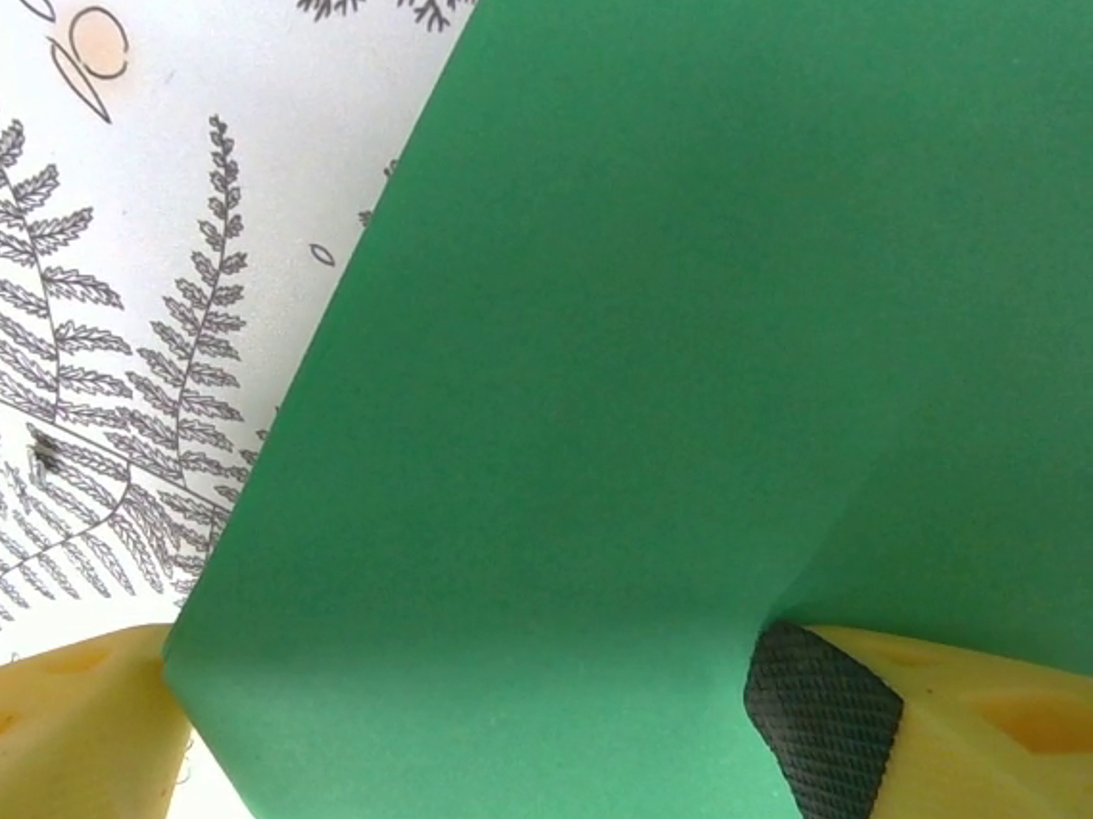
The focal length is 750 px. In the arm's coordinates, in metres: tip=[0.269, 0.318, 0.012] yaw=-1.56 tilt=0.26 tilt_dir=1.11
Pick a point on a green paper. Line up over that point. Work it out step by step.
Green paper: pixel (702, 343)
Going straight down, the gripper lands at: (497, 641)
Offset right in the image ~ 0.022 m
Offset up in the image ~ 0.040 m
Image right, in the arm's axes = (cos(yaw), sin(yaw)) = (cos(-1.56), sin(-1.56)) = (0.011, -1.000)
Image up, in the arm's axes = (-sin(yaw), cos(yaw)) = (1.000, 0.011)
Move = offset right * image right + offset up * image up = 0.022 * (0.011, -1.000) + 0.040 * (1.000, 0.011) = (0.040, -0.022) m
Goal = tip + move = (0.269, 0.318) + (0.040, -0.022) = (0.309, 0.296) m
Length of the move = sqrt(0.040**2 + (-0.022)**2) = 0.046 m
Lined up before the move (within 0.02 m)? 0.046 >= 0.02, so no
